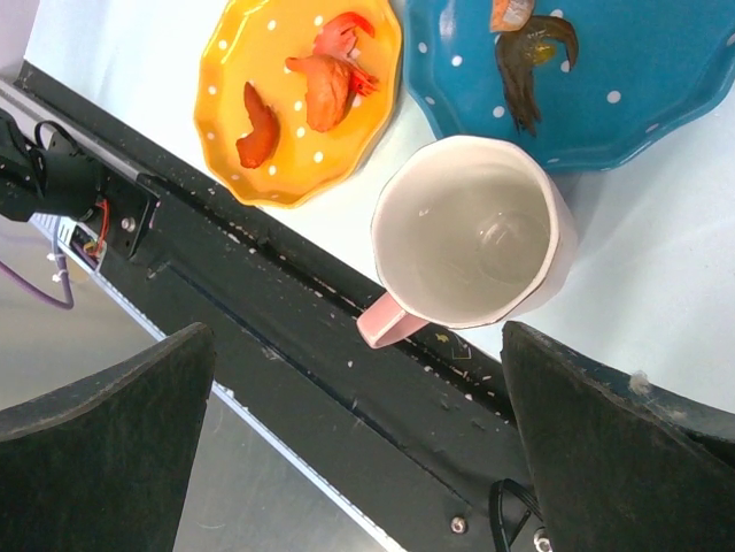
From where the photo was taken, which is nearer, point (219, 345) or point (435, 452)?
point (435, 452)

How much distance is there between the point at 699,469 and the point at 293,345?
344 millimetres

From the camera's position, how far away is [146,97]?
1.636 feet

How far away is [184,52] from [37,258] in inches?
12.54

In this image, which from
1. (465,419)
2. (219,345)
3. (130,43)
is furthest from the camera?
(130,43)

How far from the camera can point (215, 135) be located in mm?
423

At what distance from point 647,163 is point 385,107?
0.17 m

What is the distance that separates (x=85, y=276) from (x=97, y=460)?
0.53 metres

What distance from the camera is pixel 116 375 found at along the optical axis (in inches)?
3.91

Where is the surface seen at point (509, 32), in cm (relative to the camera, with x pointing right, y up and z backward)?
(8.5, 14.6, -29.8)

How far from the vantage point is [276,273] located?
403 millimetres

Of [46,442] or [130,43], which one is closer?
[46,442]

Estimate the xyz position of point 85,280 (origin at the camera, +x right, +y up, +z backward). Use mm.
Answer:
(-311, -5, -536)

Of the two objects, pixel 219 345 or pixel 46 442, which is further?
pixel 219 345

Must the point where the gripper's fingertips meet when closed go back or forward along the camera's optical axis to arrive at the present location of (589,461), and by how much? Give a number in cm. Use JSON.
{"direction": "back", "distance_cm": 5.5}

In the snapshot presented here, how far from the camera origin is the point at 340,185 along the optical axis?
1.228 feet

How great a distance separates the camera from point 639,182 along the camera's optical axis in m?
0.28

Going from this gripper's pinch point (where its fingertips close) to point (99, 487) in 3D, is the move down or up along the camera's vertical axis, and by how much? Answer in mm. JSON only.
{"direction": "down", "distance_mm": 18}

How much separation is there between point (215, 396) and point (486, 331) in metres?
0.25

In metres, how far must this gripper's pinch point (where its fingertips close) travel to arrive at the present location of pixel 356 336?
0.22

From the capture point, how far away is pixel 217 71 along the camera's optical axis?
425 millimetres

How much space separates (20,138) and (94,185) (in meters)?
0.08

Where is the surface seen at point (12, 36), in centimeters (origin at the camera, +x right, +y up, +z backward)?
(-47.7, 32.1, -64.9)

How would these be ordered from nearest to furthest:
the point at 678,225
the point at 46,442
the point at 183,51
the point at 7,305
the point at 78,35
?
the point at 46,442 < the point at 678,225 < the point at 183,51 < the point at 78,35 < the point at 7,305

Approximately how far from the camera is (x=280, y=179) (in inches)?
15.49

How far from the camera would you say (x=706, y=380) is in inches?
10.24

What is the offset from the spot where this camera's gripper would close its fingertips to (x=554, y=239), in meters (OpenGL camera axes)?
(0.076, 0.032, -0.045)
